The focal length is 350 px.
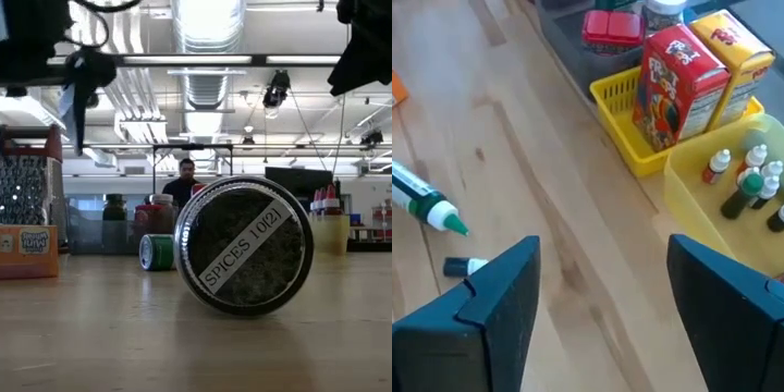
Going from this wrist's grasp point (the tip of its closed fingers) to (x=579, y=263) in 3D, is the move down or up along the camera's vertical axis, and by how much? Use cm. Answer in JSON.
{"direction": "down", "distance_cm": 4.8}

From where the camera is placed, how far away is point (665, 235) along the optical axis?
362 millimetres

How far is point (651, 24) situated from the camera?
0.383 m

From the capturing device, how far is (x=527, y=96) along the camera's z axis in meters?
0.446

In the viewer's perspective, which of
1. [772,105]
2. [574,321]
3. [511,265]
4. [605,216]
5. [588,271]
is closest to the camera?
[511,265]

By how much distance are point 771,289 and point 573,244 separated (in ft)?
0.952

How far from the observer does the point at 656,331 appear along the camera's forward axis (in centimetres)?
32.0

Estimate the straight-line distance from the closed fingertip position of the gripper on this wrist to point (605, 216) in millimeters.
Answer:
262

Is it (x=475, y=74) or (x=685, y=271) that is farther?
(x=475, y=74)

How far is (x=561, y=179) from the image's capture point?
390 millimetres

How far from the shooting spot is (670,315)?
1.072 ft

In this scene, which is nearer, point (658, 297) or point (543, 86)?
point (658, 297)

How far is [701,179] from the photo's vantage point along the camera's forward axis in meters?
0.393

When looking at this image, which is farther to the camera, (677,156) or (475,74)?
(475,74)

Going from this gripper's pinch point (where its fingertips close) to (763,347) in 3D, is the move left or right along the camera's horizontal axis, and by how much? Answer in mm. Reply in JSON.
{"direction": "right", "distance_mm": 24}

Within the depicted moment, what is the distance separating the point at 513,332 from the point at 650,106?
1.086 ft

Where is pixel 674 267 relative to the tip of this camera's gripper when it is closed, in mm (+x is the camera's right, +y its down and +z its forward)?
(18, 3, -5)

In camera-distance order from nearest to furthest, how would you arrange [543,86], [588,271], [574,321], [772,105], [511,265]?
[511,265], [574,321], [588,271], [543,86], [772,105]

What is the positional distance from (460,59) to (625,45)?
0.777 ft

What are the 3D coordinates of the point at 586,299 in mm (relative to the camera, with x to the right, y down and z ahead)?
(-2, 97, 331)

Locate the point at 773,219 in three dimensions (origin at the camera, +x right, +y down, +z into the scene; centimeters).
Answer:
(18.5, 2.3, 35.7)

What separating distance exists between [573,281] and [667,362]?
4.25 inches

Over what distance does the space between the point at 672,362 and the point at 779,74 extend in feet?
5.650

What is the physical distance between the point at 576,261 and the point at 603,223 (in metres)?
0.049

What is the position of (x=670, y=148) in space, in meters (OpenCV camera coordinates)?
(0.085, -0.049, 0.369)

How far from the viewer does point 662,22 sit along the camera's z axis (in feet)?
1.237

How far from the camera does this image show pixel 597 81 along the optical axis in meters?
0.380
